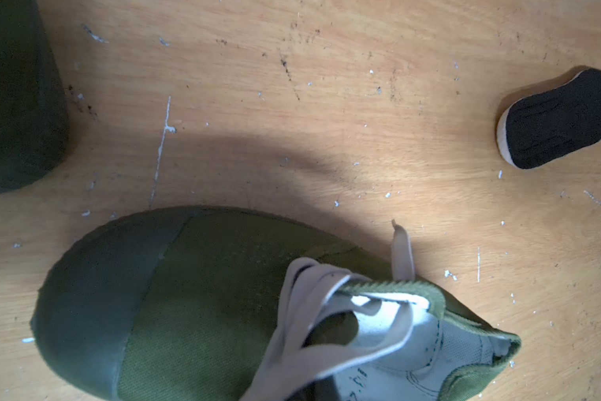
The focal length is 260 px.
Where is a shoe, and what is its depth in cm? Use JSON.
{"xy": [204, 311], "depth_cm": 12.3}
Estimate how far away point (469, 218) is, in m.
0.250
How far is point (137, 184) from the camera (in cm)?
14.8
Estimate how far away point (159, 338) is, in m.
0.118
